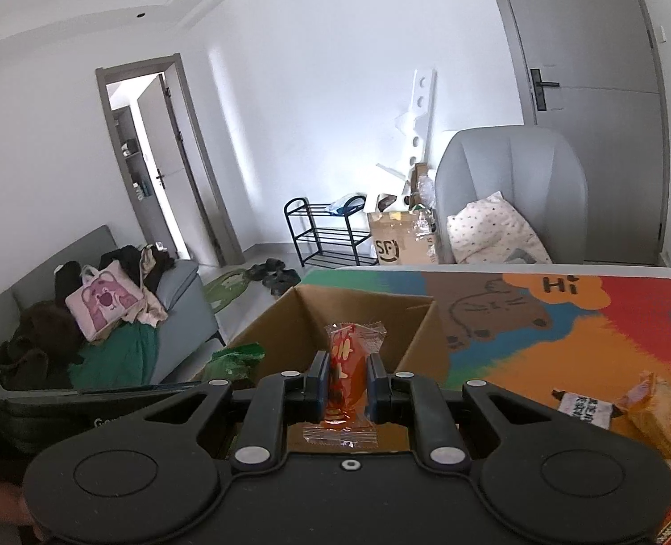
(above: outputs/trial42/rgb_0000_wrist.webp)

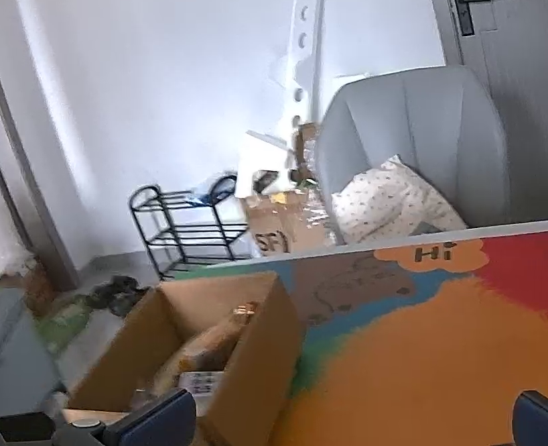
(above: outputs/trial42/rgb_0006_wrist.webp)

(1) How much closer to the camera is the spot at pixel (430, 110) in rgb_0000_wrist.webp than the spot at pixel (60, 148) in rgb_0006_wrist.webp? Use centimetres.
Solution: 124.0
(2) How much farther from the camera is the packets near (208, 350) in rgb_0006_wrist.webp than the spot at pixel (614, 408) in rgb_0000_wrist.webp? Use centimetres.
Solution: 29.4
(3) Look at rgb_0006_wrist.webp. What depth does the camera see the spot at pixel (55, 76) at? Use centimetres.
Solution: 265.6
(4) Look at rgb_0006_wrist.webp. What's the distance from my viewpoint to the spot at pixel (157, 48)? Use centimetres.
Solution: 233.5
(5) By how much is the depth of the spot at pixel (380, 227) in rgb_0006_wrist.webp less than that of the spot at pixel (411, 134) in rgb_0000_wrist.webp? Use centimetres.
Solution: 57.6
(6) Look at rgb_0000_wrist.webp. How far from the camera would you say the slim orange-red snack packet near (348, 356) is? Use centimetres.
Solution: 13.1
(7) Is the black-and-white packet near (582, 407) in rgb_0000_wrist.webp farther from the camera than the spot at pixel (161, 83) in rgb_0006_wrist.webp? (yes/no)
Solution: No.
